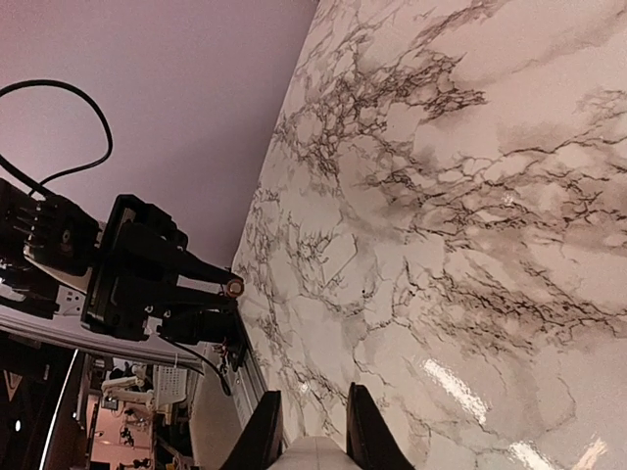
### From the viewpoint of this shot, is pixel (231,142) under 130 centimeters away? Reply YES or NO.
YES

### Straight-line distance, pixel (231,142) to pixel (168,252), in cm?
58.7

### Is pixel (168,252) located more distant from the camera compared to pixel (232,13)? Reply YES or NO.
NO

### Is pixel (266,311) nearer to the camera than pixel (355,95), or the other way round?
pixel (355,95)

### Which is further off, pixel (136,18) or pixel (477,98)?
pixel (136,18)

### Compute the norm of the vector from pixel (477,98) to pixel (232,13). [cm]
67.6

